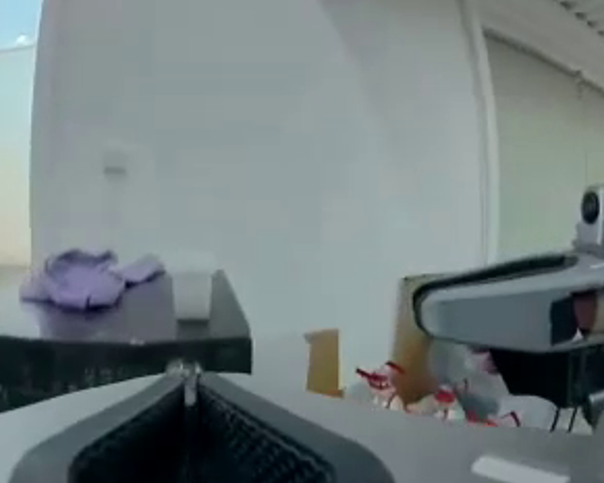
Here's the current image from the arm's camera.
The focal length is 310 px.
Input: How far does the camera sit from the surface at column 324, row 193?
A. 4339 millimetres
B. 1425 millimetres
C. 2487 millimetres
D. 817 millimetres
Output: B
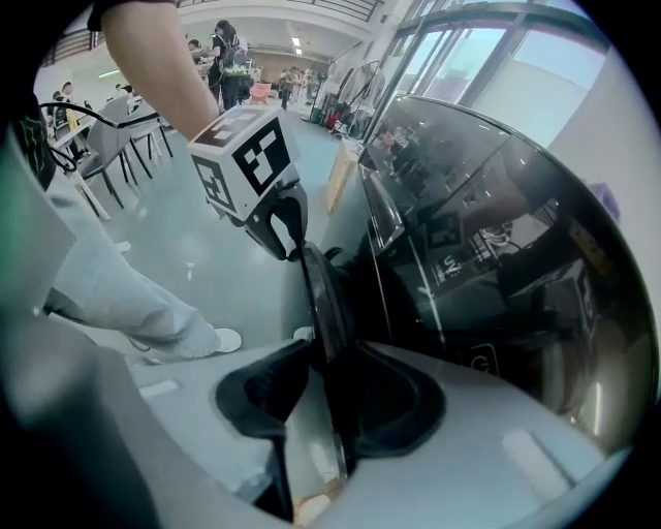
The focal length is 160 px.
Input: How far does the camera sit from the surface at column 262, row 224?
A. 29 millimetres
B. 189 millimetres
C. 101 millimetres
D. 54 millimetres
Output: B
